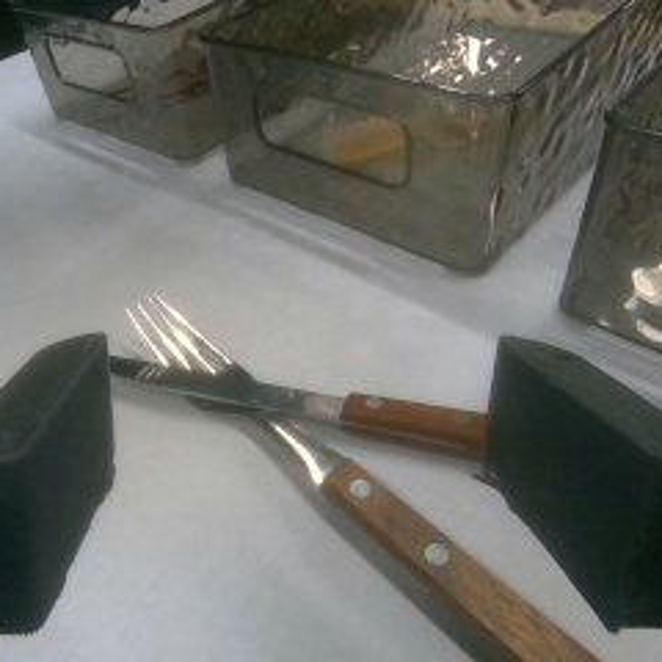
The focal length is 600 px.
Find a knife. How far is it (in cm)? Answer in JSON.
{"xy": [409, 423], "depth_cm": 18.7}
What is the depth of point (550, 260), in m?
0.246
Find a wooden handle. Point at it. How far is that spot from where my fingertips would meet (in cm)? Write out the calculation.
Where the fingertips would meet: at (292, 366), depth ≈ 11.2 cm
Wooden handle: at (462, 586), depth ≈ 14.9 cm
Ahead = object depth - fingertip depth = 14.9 - 11.2 = 3.7 cm
Right of the fingertips ≈ 4.6 cm
Down from the fingertips ≈ 5.7 cm
Distance = sqrt(ahead^2 + right^2 + down^2) = sqrt(3.7^2 + 4.6^2 + 5.7^2) = 8.2 cm
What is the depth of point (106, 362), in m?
0.094
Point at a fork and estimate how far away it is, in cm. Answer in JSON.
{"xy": [530, 633], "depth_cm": 14.0}
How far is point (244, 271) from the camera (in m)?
0.272
